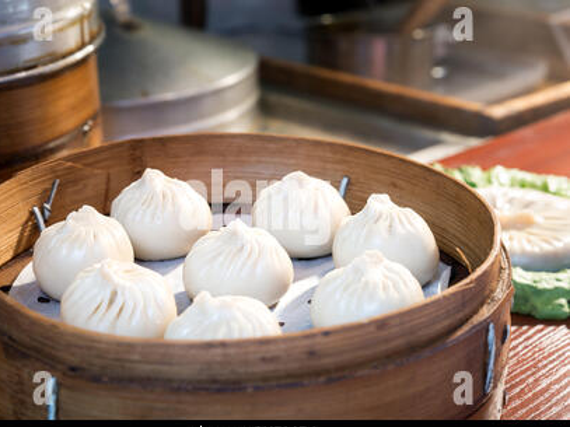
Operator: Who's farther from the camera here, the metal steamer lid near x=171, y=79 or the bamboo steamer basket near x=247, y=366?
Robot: metal steamer lid
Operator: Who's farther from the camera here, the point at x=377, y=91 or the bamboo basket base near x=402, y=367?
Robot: point at x=377, y=91
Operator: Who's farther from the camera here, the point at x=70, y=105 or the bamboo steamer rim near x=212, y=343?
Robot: point at x=70, y=105
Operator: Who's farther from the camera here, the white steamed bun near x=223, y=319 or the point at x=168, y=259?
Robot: point at x=168, y=259
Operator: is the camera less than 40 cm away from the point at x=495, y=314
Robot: no
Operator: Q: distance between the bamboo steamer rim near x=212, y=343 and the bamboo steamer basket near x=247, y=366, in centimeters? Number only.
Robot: 2.0
